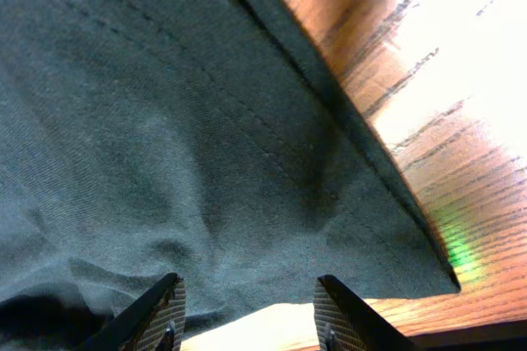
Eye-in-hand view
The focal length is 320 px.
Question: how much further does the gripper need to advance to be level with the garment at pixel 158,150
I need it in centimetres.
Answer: 0.6 cm.

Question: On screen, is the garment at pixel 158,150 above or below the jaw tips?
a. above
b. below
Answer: a

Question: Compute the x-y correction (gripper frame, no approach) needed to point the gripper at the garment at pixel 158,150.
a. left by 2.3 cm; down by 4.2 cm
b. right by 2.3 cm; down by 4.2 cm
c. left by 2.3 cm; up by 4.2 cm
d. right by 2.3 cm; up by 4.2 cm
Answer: c

